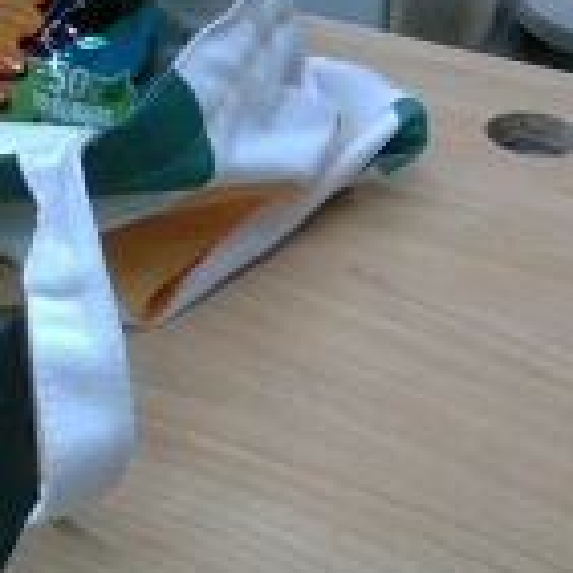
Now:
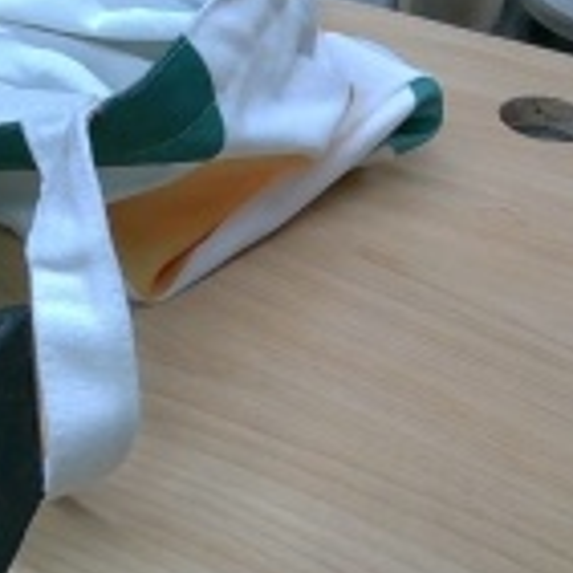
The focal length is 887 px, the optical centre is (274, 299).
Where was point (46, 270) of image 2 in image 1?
[42, 296]
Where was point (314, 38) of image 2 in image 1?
[301, 69]
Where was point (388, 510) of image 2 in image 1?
[380, 526]
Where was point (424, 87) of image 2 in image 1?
[408, 107]
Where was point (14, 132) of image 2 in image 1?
[10, 164]
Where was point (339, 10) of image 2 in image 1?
[327, 31]
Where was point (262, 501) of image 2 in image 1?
[256, 521]
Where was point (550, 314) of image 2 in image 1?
[538, 329]
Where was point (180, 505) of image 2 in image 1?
[177, 527]
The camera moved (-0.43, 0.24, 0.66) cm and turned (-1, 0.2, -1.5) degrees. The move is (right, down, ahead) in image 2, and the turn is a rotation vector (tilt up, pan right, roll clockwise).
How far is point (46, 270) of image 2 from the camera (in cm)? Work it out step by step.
Match in image 1: (42, 296)
Lens distortion: small
Corrected for the turn = (42, 296) rotated by (1, -0.2, 1.5) degrees = (39, 274)
Shift in x = 39 − 46 = -7 px, too small to triangulate
Depth ≈ 22.3 cm
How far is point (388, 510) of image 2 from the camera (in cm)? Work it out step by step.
Match in image 1: (380, 526)
Lens distortion: small
Corrected for the turn = (380, 526) rotated by (1, -0.2, 1.5) degrees = (371, 512)
Shift in x = 371 − 388 = -17 px
Pixels from centre = 371 − 274 = 97 px
Depth = (focal length × move right − pixels from centre × move ahead) ÷ shift = (887 × (-0.43) − 97 × 0.66) ÷ (-17) = (-381.41 − 64.02) ÷ (-17) = -445.43 ÷ (-17) = 26.2 cm
